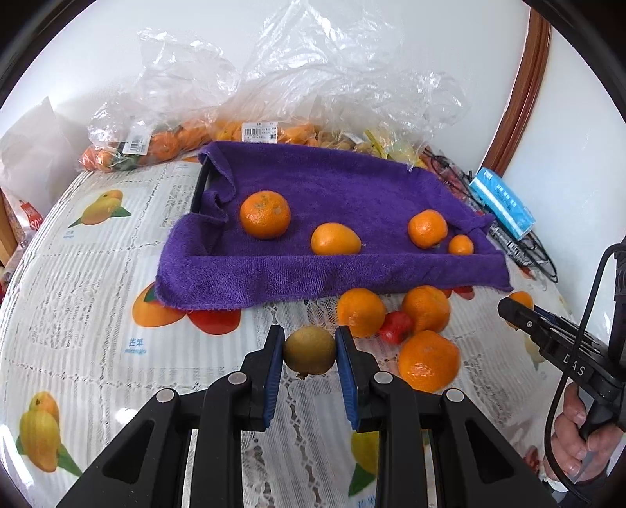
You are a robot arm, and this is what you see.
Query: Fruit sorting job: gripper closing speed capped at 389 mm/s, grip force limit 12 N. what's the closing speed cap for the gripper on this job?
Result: The closing speed is capped at 389 mm/s.
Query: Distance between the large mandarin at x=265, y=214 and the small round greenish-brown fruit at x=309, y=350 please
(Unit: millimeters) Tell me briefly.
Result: About 115 mm.
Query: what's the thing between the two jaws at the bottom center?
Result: It's a small round greenish-brown fruit.
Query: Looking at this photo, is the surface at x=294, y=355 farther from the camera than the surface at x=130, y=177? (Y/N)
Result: N
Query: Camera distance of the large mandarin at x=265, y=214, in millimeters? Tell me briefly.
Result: 180 mm, roughly.
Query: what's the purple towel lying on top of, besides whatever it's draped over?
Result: It's on the table covered with a fruit-printed white tablecloth.
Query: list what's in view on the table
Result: Orange citrus fruits, a small red fruit, a round brownish fruit, a purple towel, clear plastic bags of fruit, a blue packet, cables and black grippers.
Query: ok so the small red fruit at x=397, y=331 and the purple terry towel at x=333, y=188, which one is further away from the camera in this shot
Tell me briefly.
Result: Probably the purple terry towel.
